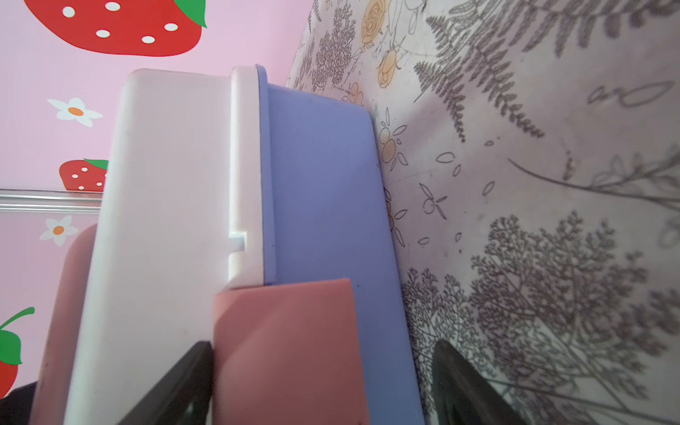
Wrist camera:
[request] Which of point column 642, row 263 and the pink latch at column 290, row 367 is the camera farther from?
[reply] the pink latch at column 290, row 367
[request] Which of point column 22, row 232 and point column 115, row 24 is the camera farther from?
[reply] point column 22, row 232
[request] Which of point column 60, row 127 and point column 669, row 371 is the camera farther from?
[reply] point column 60, row 127
[request] Which of point column 576, row 85 and point column 24, row 36 is the camera farther from?
[reply] point column 24, row 36
[request] How far is point column 642, row 263 to the pink latch at column 290, row 367? In inches, please.
[reply] about 3.7 in
[request] Measure the straight-line distance from point column 576, row 85 to point column 24, row 36. In inches, please.
[reply] about 20.1 in
